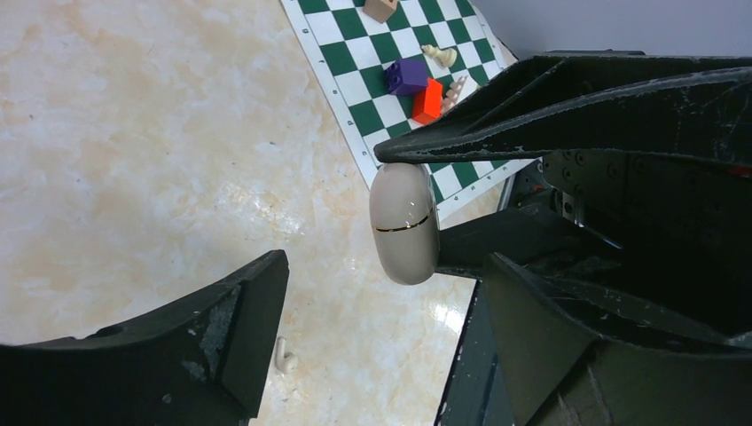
### Looking at this frame, how far are the fingertips from the cream pebble-shaped charging case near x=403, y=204 in inches? Use a full sentence.
The cream pebble-shaped charging case lies roughly 1.2 inches from the fingertips.

